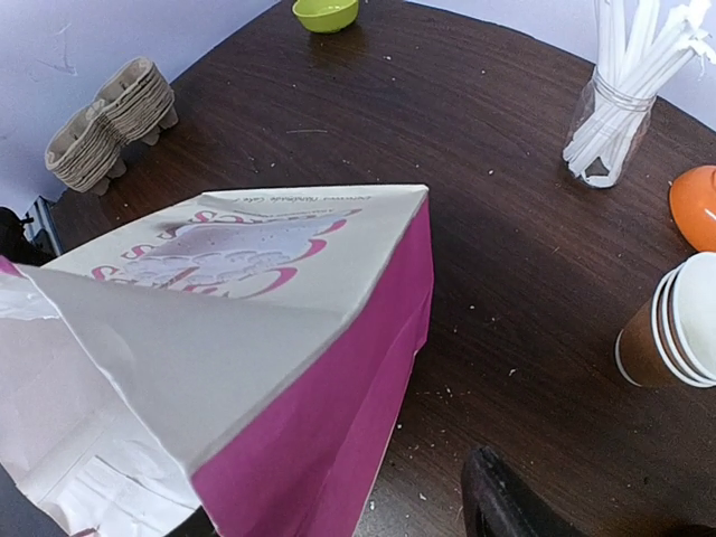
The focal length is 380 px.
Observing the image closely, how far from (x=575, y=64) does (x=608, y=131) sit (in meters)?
0.24

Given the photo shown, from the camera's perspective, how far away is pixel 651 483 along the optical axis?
0.22 m

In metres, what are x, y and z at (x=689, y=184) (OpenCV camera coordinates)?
(0.349, -0.088, 0.295)

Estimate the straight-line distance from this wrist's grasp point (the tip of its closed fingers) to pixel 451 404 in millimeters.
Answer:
219

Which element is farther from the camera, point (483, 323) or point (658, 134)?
point (658, 134)

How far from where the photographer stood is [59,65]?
0.45 meters

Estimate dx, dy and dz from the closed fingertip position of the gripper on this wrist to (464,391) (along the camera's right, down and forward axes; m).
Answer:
(0.081, 0.048, 0.201)

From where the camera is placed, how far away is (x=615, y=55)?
0.23 m

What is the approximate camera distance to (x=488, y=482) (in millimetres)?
73

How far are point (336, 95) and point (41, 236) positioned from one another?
0.54 metres

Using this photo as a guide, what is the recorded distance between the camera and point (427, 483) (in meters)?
0.27

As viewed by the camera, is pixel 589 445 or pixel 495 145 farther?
pixel 495 145

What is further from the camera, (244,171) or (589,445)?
(244,171)

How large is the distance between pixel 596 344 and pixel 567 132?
25.0 cm

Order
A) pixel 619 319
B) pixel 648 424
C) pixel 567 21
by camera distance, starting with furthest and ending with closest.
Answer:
pixel 567 21 > pixel 619 319 > pixel 648 424

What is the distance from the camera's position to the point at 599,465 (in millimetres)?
242

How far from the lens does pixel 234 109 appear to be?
0.50 m

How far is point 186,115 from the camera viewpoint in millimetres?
525

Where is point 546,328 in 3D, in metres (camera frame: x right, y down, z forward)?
(0.159, 0.054, 0.301)

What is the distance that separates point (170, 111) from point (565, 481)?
66.2 cm

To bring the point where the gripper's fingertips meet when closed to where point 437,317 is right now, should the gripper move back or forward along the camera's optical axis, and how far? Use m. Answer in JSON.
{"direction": "forward", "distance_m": 0.232}

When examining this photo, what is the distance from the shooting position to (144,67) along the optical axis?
42.9 centimetres

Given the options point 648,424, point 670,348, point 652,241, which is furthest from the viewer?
point 652,241

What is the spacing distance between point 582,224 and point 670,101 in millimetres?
303

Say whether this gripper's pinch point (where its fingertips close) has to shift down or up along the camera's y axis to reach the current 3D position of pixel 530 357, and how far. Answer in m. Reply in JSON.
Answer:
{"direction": "down", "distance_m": 0.023}

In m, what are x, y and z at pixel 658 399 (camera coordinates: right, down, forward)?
(0.260, 0.119, 0.250)

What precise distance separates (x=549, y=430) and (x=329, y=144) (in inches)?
14.87
